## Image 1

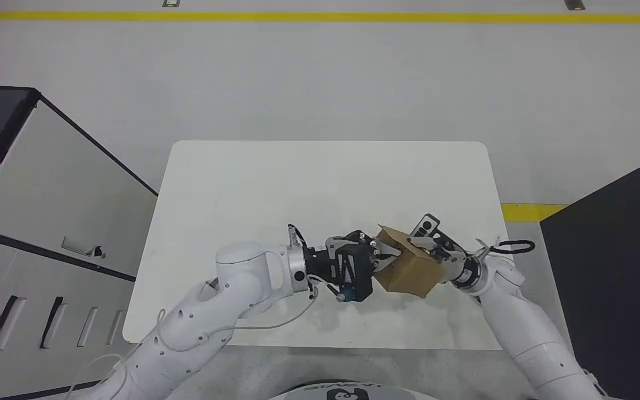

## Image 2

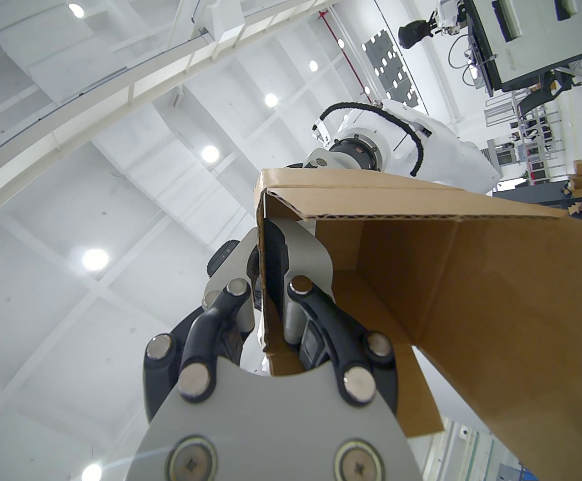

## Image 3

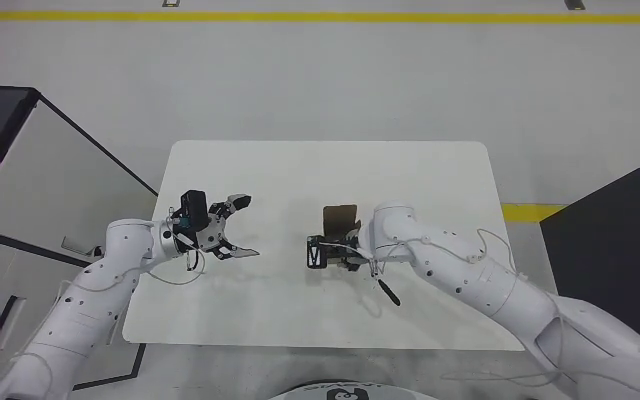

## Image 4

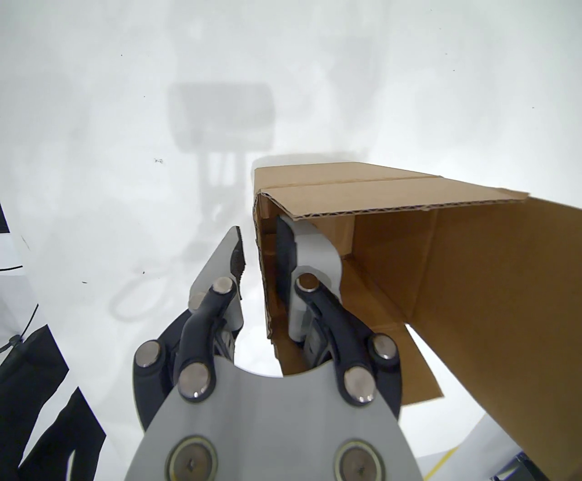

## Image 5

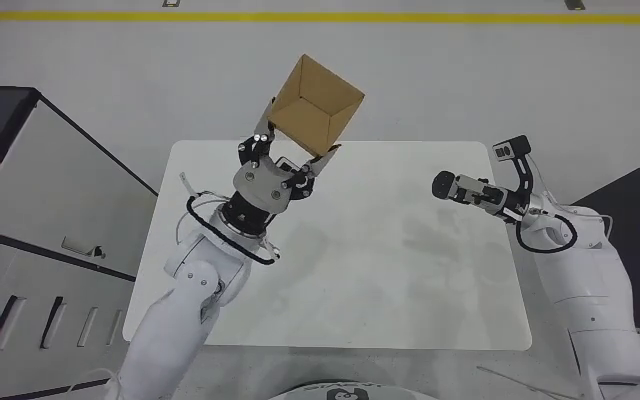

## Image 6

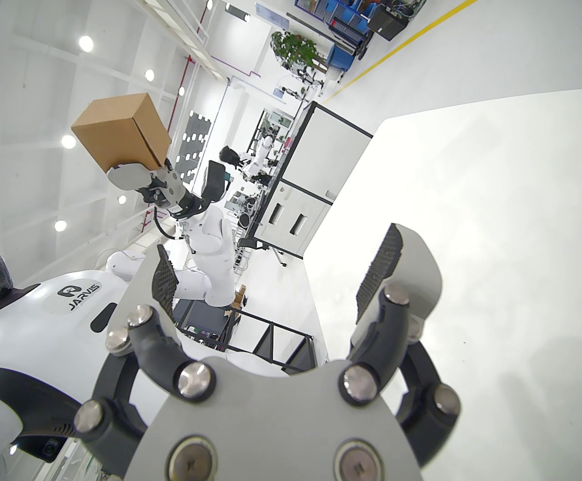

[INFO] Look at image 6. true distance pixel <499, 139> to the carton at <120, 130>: 54cm
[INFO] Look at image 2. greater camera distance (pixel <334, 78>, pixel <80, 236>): Pixel <334, 78>
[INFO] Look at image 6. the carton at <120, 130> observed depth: 26cm
